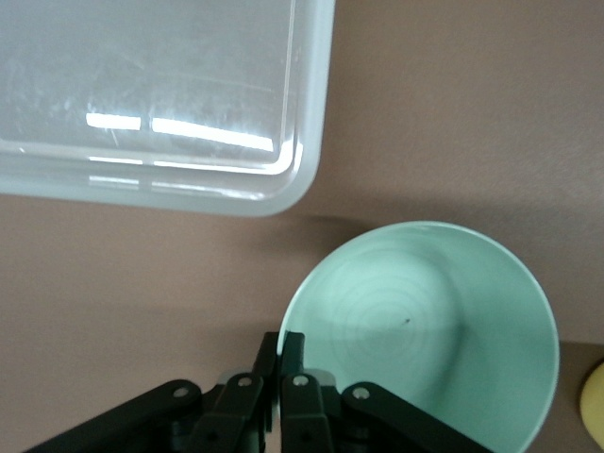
Tell me: point (x=286, y=407) or the bowl at (x=425, y=330), which is nearer the camera? point (x=286, y=407)
how far apart the bowl at (x=425, y=330) and point (x=522, y=101) 12.4 cm
depth of point (x=199, y=166) 18.4 cm
i need the depth for point (x=522, y=101) 17.8 cm
